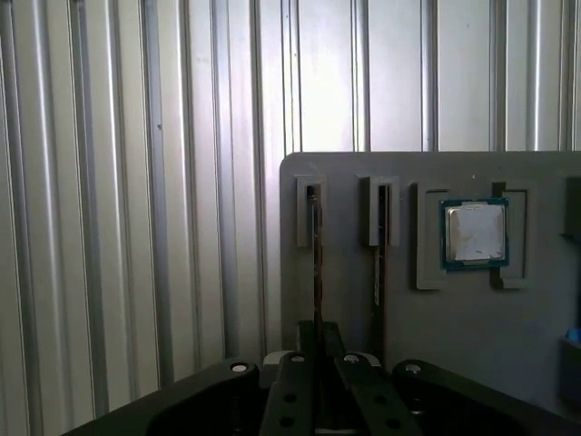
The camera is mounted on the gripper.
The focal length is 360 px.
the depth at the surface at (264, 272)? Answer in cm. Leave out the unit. 20.7
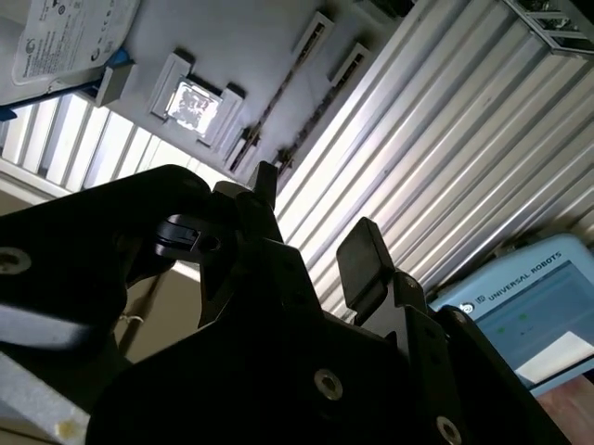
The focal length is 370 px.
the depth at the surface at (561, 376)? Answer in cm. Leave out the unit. 44.1
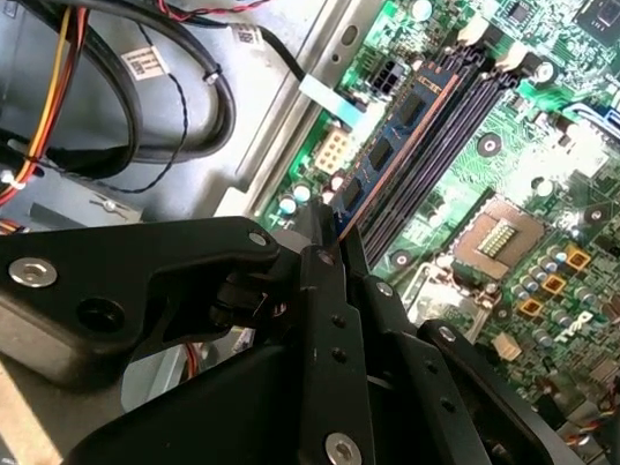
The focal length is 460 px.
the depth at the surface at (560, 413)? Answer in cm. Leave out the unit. 28.2
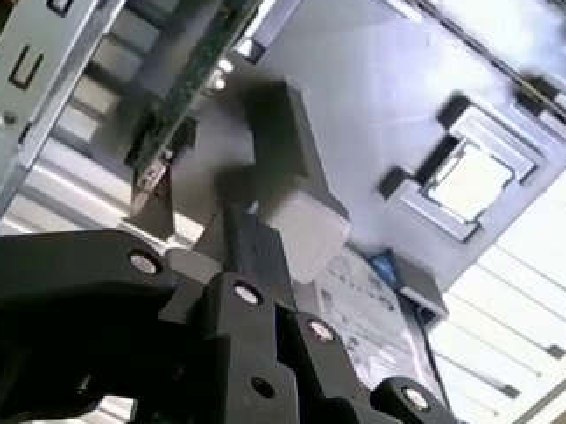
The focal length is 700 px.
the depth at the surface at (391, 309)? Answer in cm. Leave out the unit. 35.9
